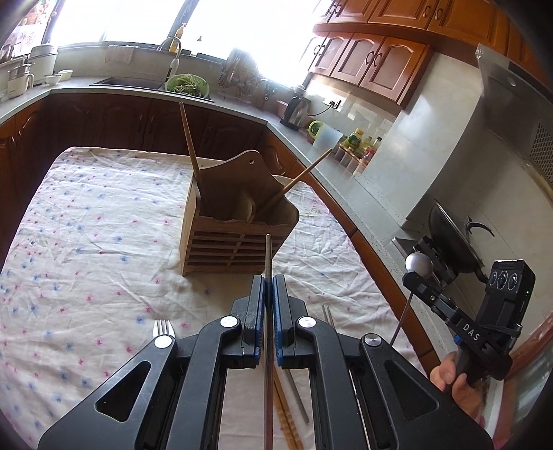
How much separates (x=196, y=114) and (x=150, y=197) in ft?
2.950

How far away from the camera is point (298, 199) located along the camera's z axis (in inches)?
25.37

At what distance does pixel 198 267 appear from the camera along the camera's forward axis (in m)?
0.302

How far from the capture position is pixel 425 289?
0.162m

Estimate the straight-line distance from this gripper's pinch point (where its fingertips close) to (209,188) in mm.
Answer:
190

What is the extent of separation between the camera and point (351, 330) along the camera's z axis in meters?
0.352

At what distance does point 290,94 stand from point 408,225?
4.836ft

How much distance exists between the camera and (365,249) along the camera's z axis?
61.1cm

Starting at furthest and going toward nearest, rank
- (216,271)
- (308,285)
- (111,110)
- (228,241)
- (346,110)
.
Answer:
(346,110)
(111,110)
(308,285)
(216,271)
(228,241)

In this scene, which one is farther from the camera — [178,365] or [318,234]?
[318,234]

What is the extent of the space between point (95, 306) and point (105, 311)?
0.62 inches

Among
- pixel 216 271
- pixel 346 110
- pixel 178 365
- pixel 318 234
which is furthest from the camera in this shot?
pixel 346 110

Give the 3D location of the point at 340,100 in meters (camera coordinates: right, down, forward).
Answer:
(0.593, -1.013, 1.413)

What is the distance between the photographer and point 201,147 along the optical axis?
47.85 inches

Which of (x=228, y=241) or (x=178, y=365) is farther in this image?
(x=228, y=241)

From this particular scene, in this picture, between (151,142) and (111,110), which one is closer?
(111,110)

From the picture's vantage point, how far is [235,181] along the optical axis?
29.2 centimetres

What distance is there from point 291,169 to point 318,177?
0.203 meters

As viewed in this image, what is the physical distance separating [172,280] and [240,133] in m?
1.154

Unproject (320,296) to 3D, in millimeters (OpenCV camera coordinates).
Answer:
(105, 133, 389)

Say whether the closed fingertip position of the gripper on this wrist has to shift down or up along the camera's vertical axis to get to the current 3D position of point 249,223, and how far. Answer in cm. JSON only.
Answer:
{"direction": "up", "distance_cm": 3.9}

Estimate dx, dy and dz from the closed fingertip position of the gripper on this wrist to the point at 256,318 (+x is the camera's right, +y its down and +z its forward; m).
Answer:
(-0.004, 0.005, -0.045)

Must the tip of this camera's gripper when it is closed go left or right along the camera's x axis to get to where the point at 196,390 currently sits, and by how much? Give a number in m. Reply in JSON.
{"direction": "left", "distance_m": 0.020}

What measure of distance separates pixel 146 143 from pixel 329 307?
1.256m

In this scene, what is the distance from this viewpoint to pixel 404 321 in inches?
17.72

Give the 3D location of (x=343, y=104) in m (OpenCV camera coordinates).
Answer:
(0.601, -0.958, 1.391)

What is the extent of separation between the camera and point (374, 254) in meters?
0.577
